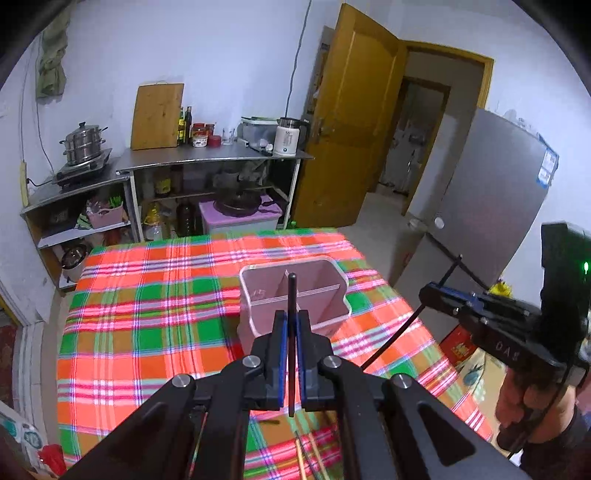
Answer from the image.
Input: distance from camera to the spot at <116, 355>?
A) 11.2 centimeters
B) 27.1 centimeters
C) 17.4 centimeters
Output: B) 27.1 centimeters
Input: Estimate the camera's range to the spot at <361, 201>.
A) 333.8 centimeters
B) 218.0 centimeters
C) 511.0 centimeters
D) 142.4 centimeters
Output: B) 218.0 centimeters
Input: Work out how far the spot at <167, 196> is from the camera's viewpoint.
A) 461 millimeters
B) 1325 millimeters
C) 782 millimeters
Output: B) 1325 millimeters
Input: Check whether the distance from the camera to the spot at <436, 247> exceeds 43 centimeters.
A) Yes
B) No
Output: A) Yes
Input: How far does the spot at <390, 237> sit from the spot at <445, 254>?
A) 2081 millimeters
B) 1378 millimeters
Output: B) 1378 millimeters
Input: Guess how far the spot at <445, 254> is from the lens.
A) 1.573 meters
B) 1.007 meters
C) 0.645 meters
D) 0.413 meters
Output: B) 1.007 meters
